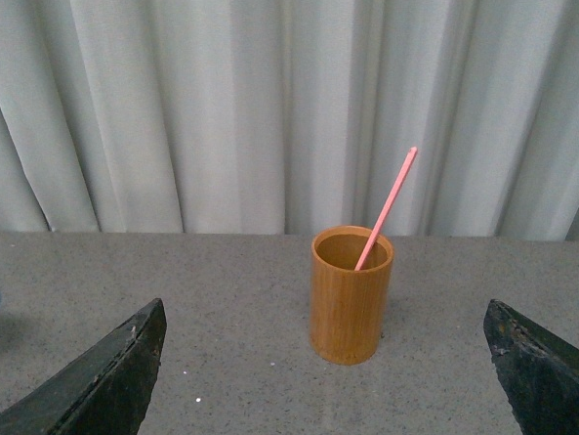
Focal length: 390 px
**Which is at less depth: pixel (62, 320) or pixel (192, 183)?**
That's pixel (62, 320).

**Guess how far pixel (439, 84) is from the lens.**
I'd estimate 543 millimetres.

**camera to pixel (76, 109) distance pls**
574 millimetres, roughly.

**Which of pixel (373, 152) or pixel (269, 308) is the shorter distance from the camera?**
Pixel (269, 308), it seems.

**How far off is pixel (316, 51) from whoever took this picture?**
530 millimetres or so.

